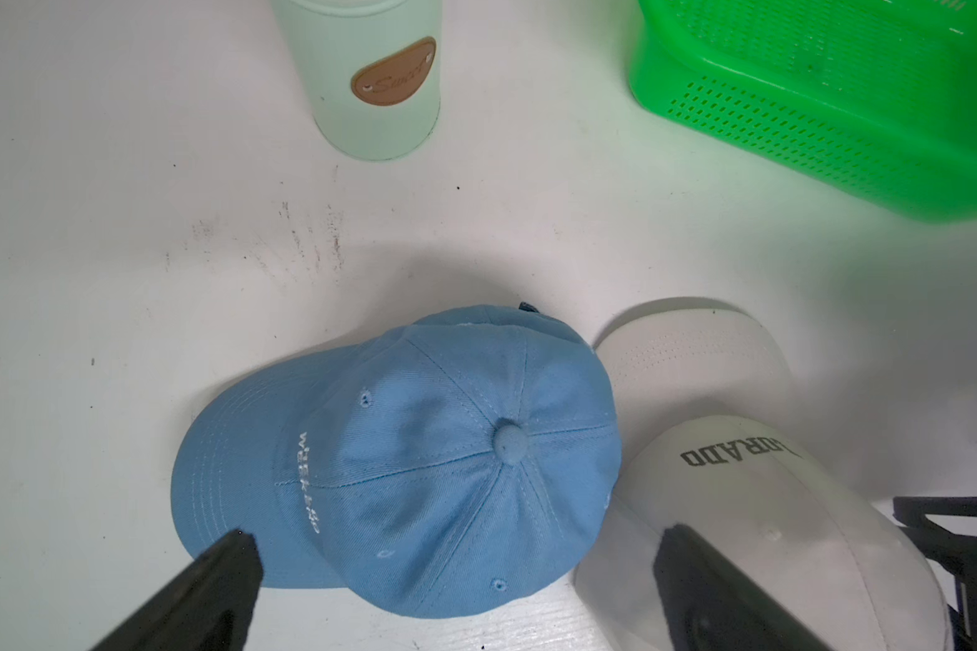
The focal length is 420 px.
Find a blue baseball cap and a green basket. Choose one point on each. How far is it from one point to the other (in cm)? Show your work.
Blue baseball cap: pixel (412, 461), depth ~ 19.7 cm
Green basket: pixel (874, 60), depth ~ 38.9 cm
Gap in the image plane ~ 49.4 cm
Depth gap = 38.9 - 19.7 = 19.2 cm
Distance = sqrt(gap in the image plane**2 + depth gap**2) = sqrt(49.4**2 + 19.2**2) = 53.0 cm
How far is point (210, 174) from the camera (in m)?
0.33
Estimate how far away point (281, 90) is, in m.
0.34
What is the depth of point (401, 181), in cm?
33.9
